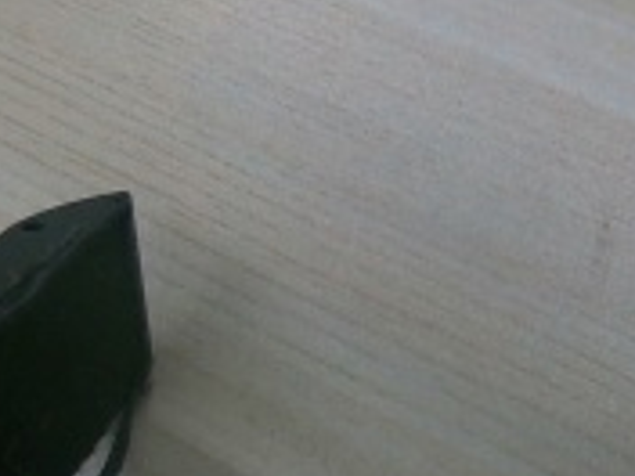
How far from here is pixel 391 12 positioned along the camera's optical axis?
0.121 m

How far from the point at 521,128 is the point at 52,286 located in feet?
0.222

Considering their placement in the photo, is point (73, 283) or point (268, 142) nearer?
point (73, 283)

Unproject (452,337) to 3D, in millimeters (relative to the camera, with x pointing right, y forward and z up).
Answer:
(18, 103, -13)

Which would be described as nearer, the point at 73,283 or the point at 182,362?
the point at 73,283

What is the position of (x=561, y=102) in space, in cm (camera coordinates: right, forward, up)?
(3.6, 11.1, 2.0)

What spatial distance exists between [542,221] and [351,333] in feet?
0.099

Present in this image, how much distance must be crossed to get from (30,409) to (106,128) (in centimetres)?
6.0

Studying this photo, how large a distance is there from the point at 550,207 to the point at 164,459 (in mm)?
60

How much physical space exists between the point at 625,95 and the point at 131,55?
0.250 feet

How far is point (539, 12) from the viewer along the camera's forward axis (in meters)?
0.116

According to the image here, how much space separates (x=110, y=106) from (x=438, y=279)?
0.186ft

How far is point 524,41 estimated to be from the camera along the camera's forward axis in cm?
11.5

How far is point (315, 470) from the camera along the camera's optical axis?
0.333 ft

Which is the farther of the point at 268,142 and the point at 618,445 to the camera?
the point at 268,142

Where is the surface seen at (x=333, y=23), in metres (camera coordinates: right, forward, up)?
(0.003, 0.122, 0.034)

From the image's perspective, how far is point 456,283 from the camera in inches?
4.15

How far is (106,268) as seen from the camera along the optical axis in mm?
81

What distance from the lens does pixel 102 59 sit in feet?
0.415

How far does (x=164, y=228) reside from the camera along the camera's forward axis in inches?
4.57

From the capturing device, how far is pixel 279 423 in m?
0.104
